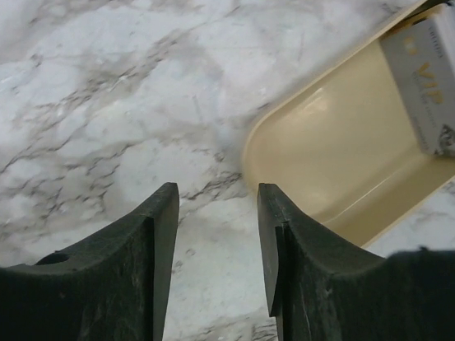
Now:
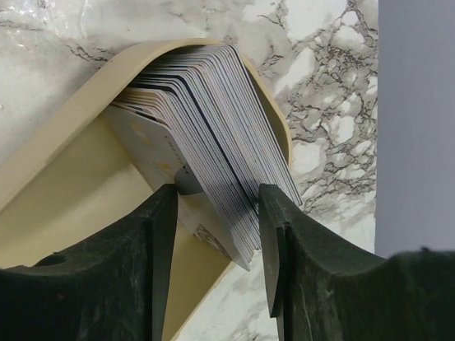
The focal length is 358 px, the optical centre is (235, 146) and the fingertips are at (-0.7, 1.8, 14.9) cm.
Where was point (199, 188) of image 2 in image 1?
[451, 72]
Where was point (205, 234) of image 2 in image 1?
[447, 137]
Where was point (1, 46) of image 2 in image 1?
out of view
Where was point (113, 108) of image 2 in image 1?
[393, 34]
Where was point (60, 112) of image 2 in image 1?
[363, 39]
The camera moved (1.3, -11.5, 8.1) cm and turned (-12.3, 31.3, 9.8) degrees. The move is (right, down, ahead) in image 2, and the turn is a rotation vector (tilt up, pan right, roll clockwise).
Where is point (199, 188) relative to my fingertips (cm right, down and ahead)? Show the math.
Same point in image 1: (451, 72)
Lens distortion: small
Without the rotation = (451, 72) rotated by (12.3, -31.3, -9.8) degrees = (220, -15)
Shift in y = -15 - 188 = -203 px
Pixels from centre = -15 - 146 = -161 px
Depth = (focal length · move down - pixels from centre · move ahead) / shift = (358 · (-11.5) - (-161) · 8.1) / (-203) = (-4117 - (-1304.1)) / (-203) = -2812.9 / (-203) = 13.9 cm
Right of the camera = (x - centre x) · depth / focal length = (199 - 235) · 13.9 / 358 = -1.4 cm
Down from the camera = (y - centre y) · depth / focal length = (188 - 146) · 13.9 / 358 = 1.6 cm
From the fingertips = (right, down, depth) - fingertips = (-1.4, 1.6, 13.9) - (-0.7, 1.8, 14.9) = (-0.7, -0.2, -1.0) cm
If I closed now, would that point be between the fingertips? yes
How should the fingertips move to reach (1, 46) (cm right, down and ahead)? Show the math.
Same point in image 1: out of view, so can't triangulate
Depth by eye ≈ 13.5 cm
Right of the camera ≈ -9.0 cm
Down from the camera ≈ -3.8 cm
From the fingertips = (right, down, depth) - fingertips = (-9.0, -3.8, 13.5) - (-0.7, 1.8, 14.9) = (-8.3, -5.6, -1.4) cm
If I closed now, would that point be between the fingertips? no
